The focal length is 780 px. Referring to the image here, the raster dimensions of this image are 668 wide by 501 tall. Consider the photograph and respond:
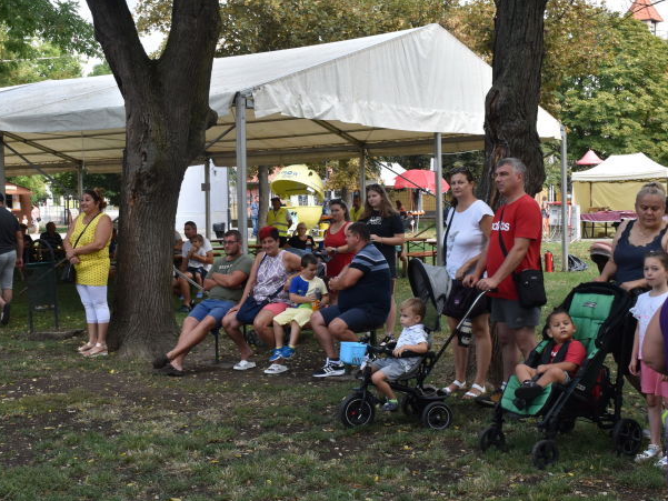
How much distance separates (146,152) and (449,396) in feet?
13.4

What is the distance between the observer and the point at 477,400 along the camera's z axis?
5.89 m

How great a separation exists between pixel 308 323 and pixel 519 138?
2737mm

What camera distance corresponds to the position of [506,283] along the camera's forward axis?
5.50 m

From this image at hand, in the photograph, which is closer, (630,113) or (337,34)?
(337,34)

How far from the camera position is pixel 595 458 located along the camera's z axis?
4.65 meters

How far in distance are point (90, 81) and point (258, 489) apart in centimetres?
1225

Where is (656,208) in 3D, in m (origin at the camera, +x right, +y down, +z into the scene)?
(2.16, -0.28, 5.30)

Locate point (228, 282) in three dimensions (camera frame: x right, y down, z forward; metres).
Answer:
(-1.09, 0.33, 7.95)

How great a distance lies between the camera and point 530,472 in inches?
175

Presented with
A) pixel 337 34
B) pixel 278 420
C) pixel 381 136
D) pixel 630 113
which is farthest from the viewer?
pixel 630 113

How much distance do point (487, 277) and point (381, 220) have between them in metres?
3.59

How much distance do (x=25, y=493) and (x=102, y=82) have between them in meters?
11.2

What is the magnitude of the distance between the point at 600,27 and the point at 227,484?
15608 millimetres

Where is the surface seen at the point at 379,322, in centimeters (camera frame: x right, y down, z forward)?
(40, 64, 691)

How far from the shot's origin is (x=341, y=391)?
646 cm

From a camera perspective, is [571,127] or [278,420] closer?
[278,420]

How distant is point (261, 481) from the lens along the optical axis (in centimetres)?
437

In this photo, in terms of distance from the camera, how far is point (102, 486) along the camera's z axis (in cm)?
433

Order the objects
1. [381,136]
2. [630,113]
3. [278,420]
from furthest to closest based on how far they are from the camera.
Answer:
[630,113], [381,136], [278,420]

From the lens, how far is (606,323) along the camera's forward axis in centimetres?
465

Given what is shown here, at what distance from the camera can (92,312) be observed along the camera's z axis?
27.5 ft

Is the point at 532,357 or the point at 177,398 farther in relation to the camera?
the point at 177,398
